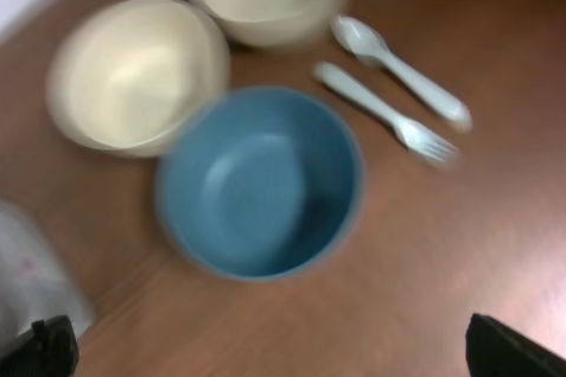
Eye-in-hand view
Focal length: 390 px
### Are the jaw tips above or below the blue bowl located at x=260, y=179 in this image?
below

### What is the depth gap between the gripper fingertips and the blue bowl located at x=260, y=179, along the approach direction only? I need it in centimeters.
27.4 cm

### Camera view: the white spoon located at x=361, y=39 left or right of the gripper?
right

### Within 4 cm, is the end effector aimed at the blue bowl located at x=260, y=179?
no

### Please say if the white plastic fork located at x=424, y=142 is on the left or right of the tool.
right

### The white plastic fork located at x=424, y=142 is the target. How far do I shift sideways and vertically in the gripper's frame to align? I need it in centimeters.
right by 15.0 cm / down by 3.2 cm

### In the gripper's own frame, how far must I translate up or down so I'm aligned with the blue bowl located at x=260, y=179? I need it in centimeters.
down by 6.9 cm

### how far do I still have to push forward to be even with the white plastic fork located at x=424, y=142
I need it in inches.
10.8 in

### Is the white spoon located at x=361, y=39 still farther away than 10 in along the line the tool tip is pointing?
yes

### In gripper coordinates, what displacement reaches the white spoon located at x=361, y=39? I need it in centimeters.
right by 9.9 cm / up by 5.5 cm / forward by 35.0 cm

